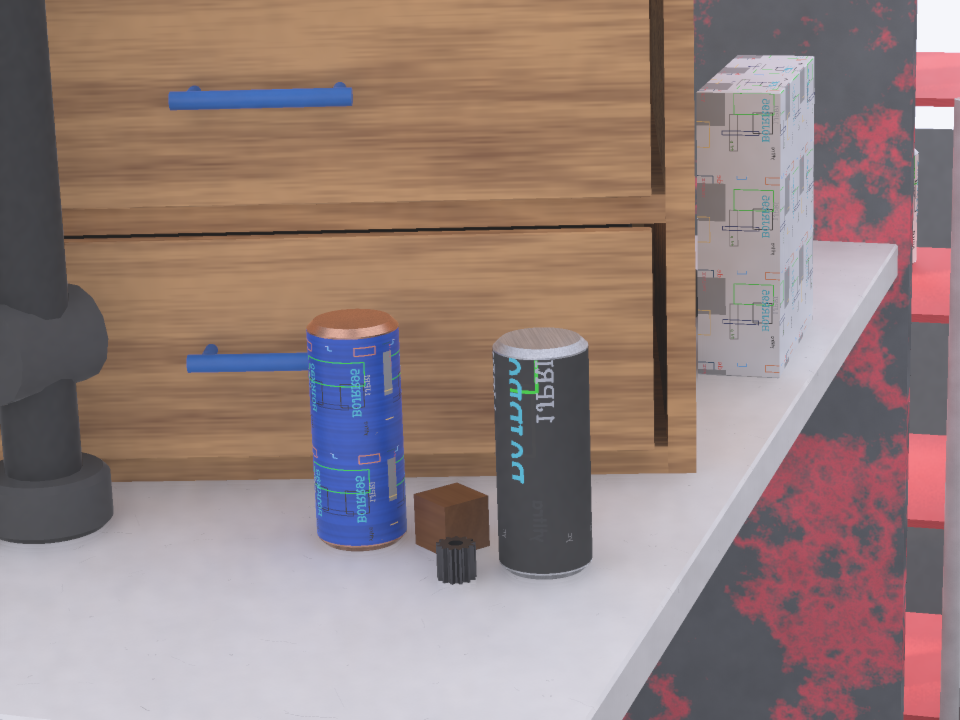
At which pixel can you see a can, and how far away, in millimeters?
[357, 429], 1366 millimeters

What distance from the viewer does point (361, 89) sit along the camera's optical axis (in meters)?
1.44

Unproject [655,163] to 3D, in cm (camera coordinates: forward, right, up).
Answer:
(154.9, 11.4, 12.7)

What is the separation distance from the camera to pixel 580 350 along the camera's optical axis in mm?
1310

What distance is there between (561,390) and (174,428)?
307 millimetres

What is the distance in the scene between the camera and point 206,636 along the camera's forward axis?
1.27 metres

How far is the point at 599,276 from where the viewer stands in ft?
4.80

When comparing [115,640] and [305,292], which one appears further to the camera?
[305,292]

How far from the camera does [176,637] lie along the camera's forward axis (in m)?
1.27

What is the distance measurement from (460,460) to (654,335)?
0.29 metres

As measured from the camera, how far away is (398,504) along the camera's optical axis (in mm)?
1392

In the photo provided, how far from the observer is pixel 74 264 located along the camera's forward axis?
147.4 cm

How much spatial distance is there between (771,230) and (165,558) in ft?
1.70

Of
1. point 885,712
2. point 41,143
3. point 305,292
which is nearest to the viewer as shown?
point 41,143

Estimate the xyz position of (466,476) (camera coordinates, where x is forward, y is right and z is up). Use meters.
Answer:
(1.514, -0.009, -0.074)

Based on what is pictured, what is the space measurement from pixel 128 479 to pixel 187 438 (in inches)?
2.10

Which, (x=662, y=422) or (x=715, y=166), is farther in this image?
(x=715, y=166)

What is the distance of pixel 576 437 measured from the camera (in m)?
1.32
